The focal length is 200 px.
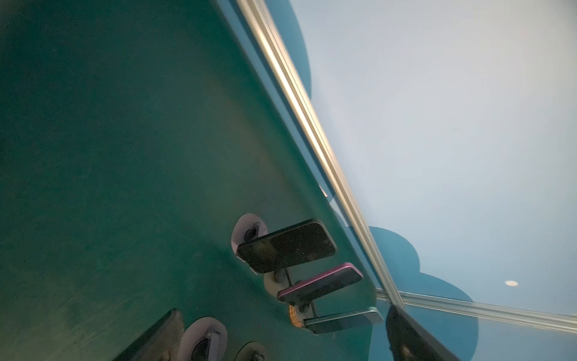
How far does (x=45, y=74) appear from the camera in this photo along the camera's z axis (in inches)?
8.03

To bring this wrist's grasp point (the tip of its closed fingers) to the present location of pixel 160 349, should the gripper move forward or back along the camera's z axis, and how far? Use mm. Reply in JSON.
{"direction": "back", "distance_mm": 22}

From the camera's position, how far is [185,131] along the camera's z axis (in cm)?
30.7

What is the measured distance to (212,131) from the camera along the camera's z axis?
342 millimetres

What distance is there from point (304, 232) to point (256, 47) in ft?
1.19

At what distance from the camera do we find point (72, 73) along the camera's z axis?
21.9cm

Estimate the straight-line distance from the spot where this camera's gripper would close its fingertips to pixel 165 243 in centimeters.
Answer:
23.7

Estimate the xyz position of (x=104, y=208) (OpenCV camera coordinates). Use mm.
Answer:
(-203, 8, 227)

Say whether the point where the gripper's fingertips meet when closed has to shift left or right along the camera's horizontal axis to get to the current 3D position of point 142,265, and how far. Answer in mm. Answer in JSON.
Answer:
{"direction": "left", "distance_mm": 174}

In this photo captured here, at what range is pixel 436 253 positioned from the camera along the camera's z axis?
1.998 feet

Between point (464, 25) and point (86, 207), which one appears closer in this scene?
point (86, 207)

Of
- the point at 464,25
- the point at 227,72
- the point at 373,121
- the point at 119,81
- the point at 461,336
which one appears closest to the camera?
the point at 119,81

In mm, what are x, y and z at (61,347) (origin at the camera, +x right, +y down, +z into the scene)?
(-215, 131, 193)

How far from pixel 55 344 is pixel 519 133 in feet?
2.22

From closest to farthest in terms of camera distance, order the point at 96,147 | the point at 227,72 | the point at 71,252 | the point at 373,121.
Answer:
the point at 71,252 → the point at 96,147 → the point at 227,72 → the point at 373,121

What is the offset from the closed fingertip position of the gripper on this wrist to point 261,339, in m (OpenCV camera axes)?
(-0.041, 0.190, 0.282)

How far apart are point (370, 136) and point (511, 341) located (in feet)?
2.50

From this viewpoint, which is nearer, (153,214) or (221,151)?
(153,214)

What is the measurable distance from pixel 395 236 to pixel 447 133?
33.6cm

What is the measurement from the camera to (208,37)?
1.169 ft

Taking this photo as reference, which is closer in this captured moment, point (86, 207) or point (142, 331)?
point (86, 207)

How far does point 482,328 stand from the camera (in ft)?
2.20

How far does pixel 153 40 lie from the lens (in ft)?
0.94

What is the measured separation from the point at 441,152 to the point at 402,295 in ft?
2.09

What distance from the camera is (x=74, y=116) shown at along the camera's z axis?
21.6cm

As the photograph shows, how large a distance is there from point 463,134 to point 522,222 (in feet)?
0.82

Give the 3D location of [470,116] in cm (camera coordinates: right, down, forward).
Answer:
(32.6, -13.7, 35.3)
